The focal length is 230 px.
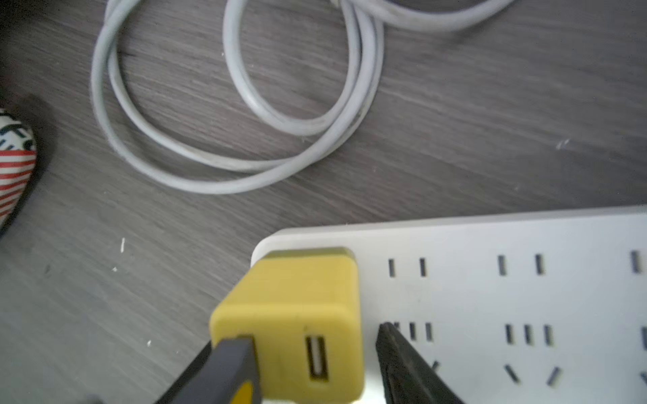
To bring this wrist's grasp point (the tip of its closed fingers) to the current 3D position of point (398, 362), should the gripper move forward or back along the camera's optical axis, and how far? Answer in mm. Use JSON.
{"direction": "back", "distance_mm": 18}

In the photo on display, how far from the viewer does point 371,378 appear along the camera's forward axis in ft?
0.32

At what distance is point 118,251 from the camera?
15.9 cm

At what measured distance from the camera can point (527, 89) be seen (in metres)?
0.11

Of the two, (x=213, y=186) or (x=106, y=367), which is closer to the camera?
(x=213, y=186)

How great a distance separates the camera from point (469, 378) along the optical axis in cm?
9.0

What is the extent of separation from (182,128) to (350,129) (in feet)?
0.36

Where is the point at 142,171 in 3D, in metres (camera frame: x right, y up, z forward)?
(-0.106, 0.019, 0.142)

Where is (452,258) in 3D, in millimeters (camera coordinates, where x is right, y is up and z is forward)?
(57, -21, 92)

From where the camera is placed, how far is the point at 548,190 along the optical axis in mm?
108

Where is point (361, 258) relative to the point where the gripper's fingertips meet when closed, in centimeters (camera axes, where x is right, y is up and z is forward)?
(2.1, 2.9, 0.3)

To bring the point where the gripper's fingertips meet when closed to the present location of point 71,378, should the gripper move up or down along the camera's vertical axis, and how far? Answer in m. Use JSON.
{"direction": "down", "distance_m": 0.069}

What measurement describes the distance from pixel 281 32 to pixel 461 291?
0.510 ft

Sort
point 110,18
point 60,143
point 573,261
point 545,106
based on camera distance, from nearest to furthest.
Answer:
point 573,261 < point 545,106 < point 110,18 < point 60,143

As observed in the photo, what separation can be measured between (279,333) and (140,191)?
0.15m

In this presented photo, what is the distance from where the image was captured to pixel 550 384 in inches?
3.33

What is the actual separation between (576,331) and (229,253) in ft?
0.53

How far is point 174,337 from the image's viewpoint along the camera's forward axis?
0.489ft

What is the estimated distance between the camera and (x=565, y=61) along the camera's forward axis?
0.11 meters

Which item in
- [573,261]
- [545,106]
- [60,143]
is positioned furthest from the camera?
[60,143]

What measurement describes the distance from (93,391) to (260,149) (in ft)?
0.66

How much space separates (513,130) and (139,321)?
0.25 m

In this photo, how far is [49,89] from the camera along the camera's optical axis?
174 mm

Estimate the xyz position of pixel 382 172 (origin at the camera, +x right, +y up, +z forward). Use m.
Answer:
(0.038, 0.016, 0.123)

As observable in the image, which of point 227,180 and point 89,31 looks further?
point 89,31

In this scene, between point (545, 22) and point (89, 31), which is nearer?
point (545, 22)

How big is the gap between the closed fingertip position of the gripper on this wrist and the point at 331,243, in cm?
3.6
